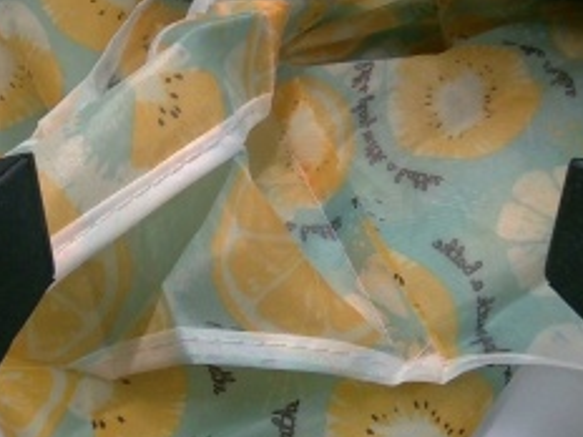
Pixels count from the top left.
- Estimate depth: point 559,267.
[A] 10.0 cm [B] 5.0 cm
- [A]
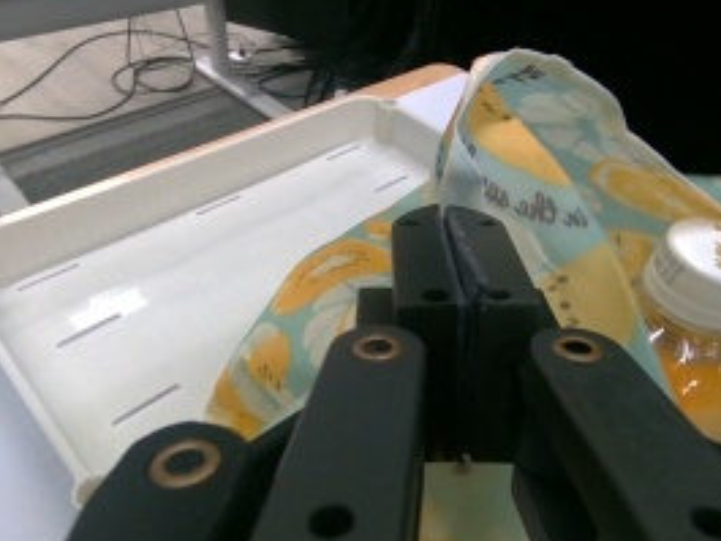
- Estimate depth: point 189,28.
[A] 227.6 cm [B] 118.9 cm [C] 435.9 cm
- [A]
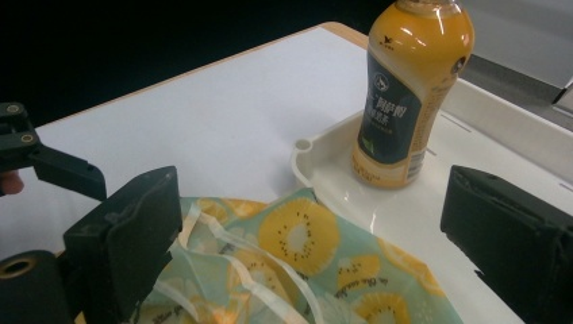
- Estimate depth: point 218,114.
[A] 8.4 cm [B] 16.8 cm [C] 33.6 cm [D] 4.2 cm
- [C]
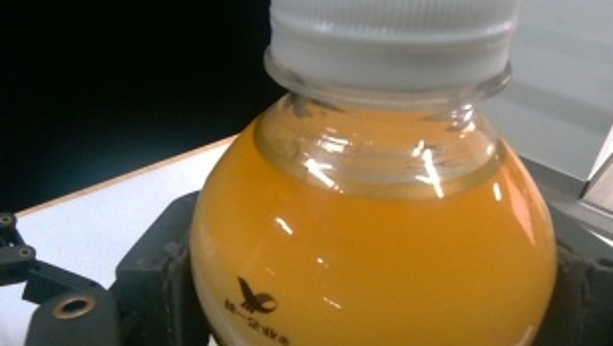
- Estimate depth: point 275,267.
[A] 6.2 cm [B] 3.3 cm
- [A]
